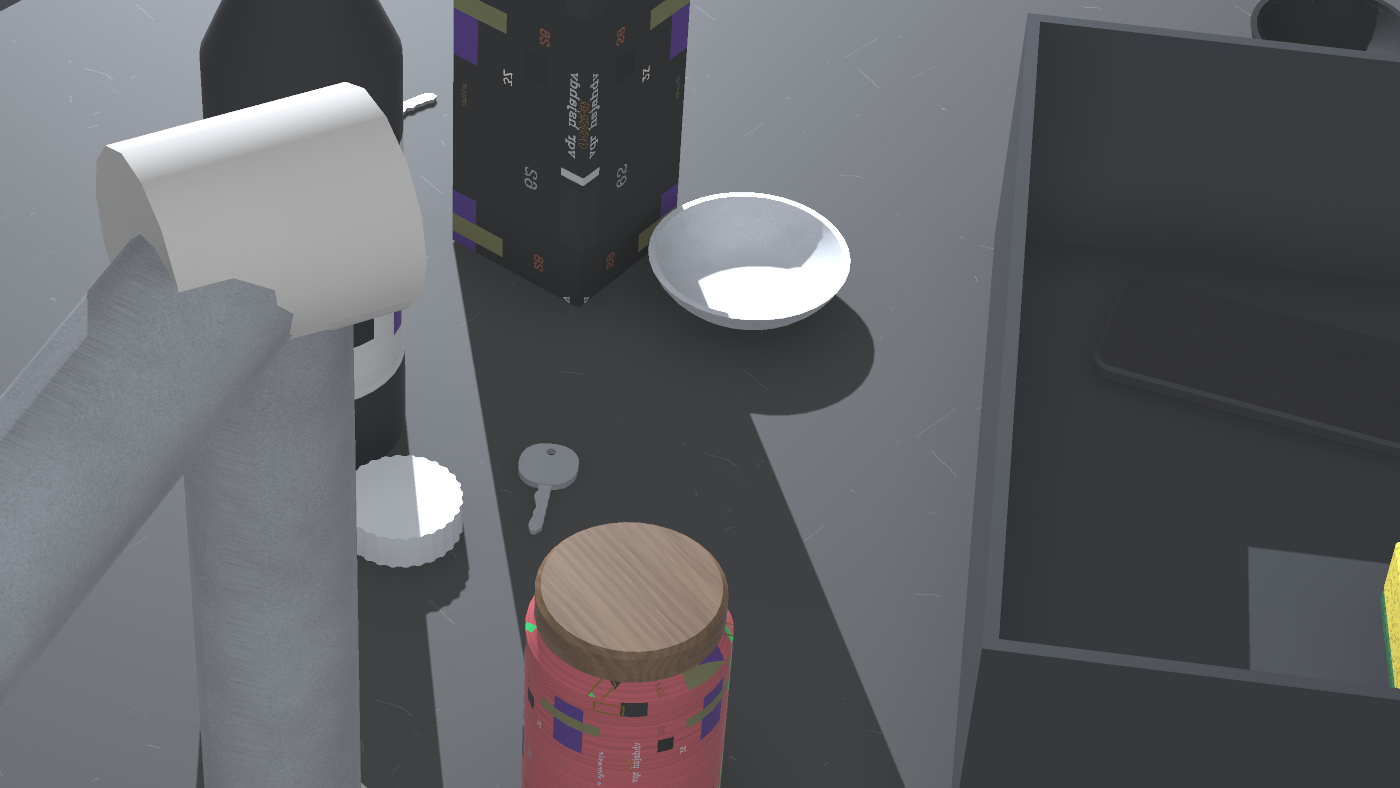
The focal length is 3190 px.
Q: Determine whether the cap at [407, 511] is located at a distance greater than 2m from the camera. Yes or no?
A: no
Q: Compare the depth of the key at [546, 475] and the jar at [626, 662]. Which is farther?
A: the key
Q: Quick one: depth of the spot at pixel [1354, 650]?
A: 1.25m
Q: Say the depth of the spot at pixel [1249, 531].
A: 1.30m
